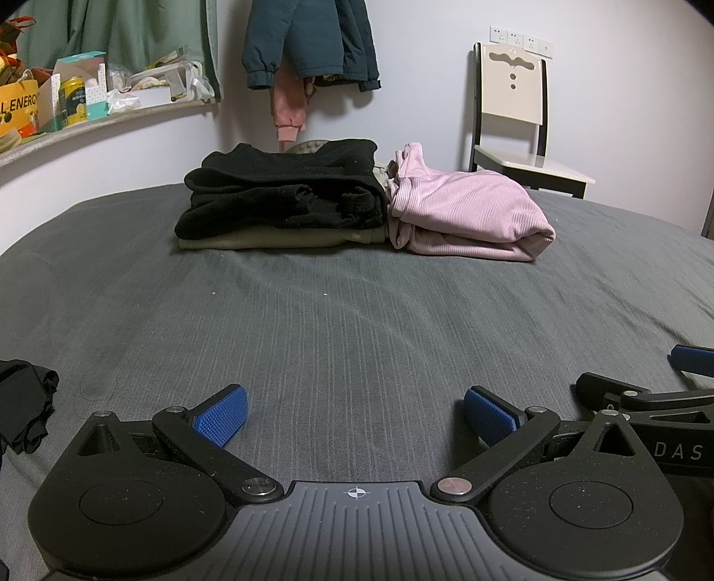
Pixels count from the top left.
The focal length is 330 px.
Q: From the camera, how far is the point at (96, 448) in inches? Number only.
A: 2.6
Q: Find the difference in distance from the camera, the point at (397, 331) versus the point at (370, 406). In inches, please. Number only.
A: 1.5
Q: Is the point at (620, 170) nearer to the camera than the point at (389, 207), or the other way round?
A: point at (389, 207)
